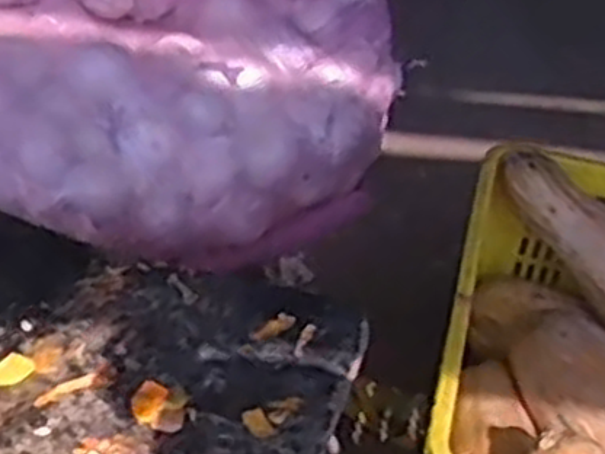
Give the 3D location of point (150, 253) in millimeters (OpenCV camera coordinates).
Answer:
(-196, 36, 1328)

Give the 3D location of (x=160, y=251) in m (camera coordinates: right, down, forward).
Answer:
(-0.184, 0.032, 1.336)

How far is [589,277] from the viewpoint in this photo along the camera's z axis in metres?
1.185

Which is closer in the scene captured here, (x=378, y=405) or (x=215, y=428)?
(x=215, y=428)

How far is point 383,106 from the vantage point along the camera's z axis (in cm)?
154.6

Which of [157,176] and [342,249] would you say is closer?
[157,176]

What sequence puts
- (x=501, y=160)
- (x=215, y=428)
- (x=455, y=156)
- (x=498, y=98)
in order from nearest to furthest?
(x=215, y=428)
(x=501, y=160)
(x=455, y=156)
(x=498, y=98)

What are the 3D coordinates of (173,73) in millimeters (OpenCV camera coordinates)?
(-164, -195, 1330)

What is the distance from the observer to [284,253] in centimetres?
147.4

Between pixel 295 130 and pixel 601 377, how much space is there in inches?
21.24

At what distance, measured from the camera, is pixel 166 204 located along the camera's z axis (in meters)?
1.310

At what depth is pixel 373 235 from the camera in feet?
5.040

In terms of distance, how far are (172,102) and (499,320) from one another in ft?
1.619

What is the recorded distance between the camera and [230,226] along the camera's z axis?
4.597ft

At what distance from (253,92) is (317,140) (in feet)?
0.425

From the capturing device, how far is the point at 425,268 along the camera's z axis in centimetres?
149.8

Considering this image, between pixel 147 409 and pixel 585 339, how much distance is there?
529 mm

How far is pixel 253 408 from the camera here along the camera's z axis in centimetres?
82.0

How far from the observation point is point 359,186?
1.597 metres

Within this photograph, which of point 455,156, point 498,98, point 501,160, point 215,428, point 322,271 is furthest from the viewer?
point 498,98

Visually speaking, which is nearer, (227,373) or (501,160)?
(227,373)

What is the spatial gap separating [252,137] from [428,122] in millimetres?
722

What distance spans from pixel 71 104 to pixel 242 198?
0.262 meters
